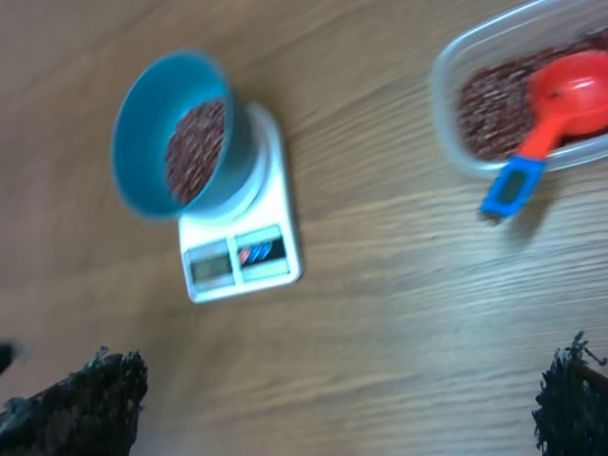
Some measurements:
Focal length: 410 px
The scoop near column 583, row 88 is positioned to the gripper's right.
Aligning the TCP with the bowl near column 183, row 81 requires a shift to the left.
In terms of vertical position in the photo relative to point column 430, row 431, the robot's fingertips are further up.
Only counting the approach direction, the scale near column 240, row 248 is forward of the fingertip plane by 13 inches.
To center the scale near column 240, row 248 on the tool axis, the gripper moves 5 inches left and 5 inches down.
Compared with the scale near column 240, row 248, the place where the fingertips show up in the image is lower.
